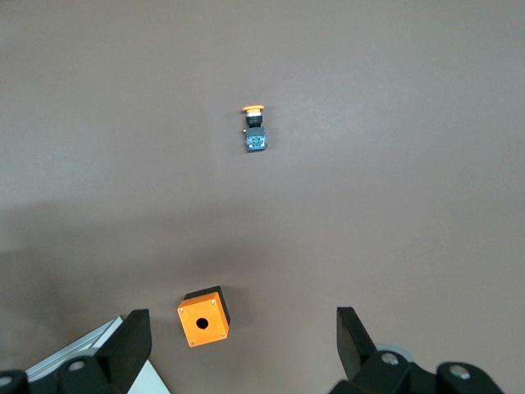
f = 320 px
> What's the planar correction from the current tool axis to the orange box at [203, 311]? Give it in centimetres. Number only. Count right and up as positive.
[-9.4, -18.5]
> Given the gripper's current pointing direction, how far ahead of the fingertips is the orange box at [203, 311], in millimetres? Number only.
377
